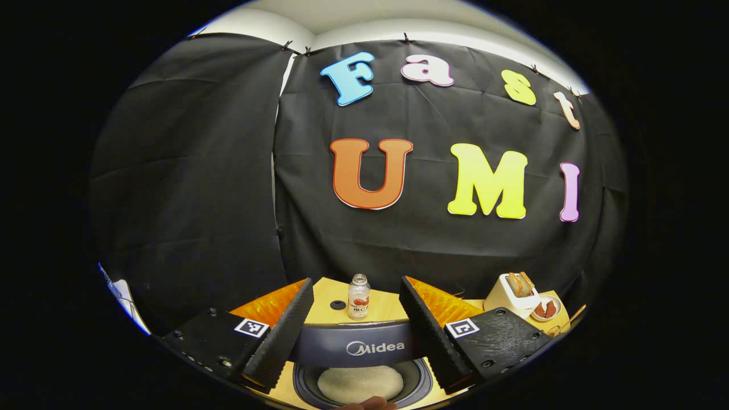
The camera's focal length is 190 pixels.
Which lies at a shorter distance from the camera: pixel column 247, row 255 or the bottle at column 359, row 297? the bottle at column 359, row 297
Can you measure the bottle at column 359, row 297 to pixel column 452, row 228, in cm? about 40.7 cm
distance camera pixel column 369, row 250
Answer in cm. about 66.5 cm
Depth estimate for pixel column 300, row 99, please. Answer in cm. about 64.2 cm
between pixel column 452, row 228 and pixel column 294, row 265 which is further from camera pixel column 294, row 265
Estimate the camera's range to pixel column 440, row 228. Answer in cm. about 59.6 cm
